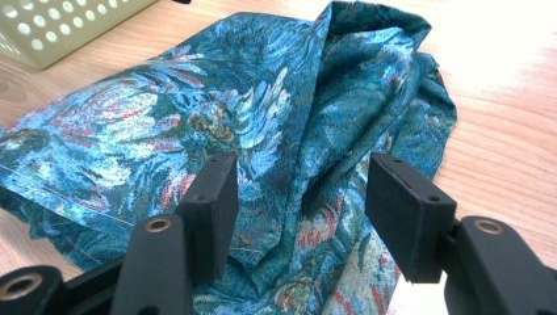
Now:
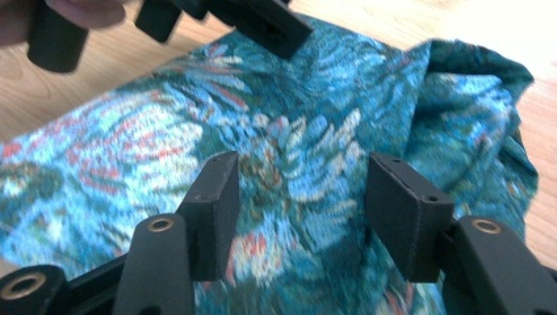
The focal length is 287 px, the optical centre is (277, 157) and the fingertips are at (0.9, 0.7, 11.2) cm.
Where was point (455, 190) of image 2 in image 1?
[378, 124]
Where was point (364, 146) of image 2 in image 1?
[289, 90]
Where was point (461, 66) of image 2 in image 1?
[371, 24]
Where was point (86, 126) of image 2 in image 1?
[66, 102]
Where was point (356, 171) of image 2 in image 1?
[284, 110]
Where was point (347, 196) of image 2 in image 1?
[276, 130]
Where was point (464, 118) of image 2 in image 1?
[378, 65]
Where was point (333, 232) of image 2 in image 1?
[268, 161]
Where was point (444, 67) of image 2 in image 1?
[358, 28]
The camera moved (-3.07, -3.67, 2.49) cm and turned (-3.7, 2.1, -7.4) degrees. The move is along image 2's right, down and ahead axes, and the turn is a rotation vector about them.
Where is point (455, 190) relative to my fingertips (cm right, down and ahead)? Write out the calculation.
Same point in image 1: (378, 124)
Lens distortion: small
Corrected for the turn = (378, 124) rotated by (3.7, -2.1, 7.4) degrees = (372, 118)
Parallax in x = 372 - 455 = -83 px
Pixels from centre = 372 - 277 = 95 px
Depth = (focal length * move right - pixels from centre * move ahead) / parallax = (287 * (-3.07) - 95 * 2.49) / (-83) = (-881.09 - 236.55) / (-83) = -1117.64 / (-83) = 13.5 cm
Right of the camera = (x - centre x) * depth / focal length = (455 - 277) * 13.5 / 287 = 8.4 cm
Down from the camera = (y - centre y) * depth / focal length = (190 - 157) * 13.5 / 287 = 1.6 cm
Offset = (right, down, depth) - fingertips = (8.4, 1.6, 13.5) - (0.9, 0.7, 11.2) = (7.5, 0.9, 2.3) cm
If I closed now, would that point be between the fingertips? no
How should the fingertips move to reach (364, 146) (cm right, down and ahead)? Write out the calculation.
Same point in image 1: (289, 90)
Lens distortion: small
Corrected for the turn = (289, 90) rotated by (3.7, -2.1, 7.4) degrees = (288, 72)
Parallax in x = 288 - 364 = -76 px
Pixels from centre = 288 - 277 = 11 px
Depth = (focal length * move right - pixels from centre * move ahead) / parallax = (287 * (-3.07) - 11 * 2.49) / (-76) = (-881.09 - 27.39) / (-76) = -908.48 / (-76) = 12.0 cm
Right of the camera = (x - centre x) * depth / focal length = (364 - 277) * 12.0 / 287 = 3.6 cm
Down from the camera = (y - centre y) * depth / focal length = (146 - 157) * 12.0 / 287 = -0.5 cm
Offset = (right, down, depth) - fingertips = (3.6, -0.5, 12.0) - (0.9, 0.7, 11.2) = (2.7, -1.2, 0.8) cm
If I closed now, would that point be between the fingertips? maybe
